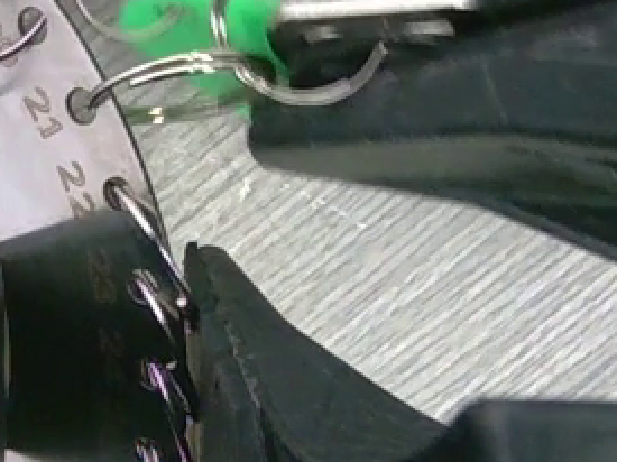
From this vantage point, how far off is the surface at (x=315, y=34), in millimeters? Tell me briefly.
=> Around 113 mm.
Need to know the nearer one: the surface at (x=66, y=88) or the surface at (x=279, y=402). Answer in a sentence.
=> Pretty sure it's the surface at (x=279, y=402).
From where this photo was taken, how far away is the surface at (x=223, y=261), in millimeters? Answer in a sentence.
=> Its depth is about 132 mm.
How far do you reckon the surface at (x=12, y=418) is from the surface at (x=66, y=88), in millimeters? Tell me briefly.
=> Around 47 mm.
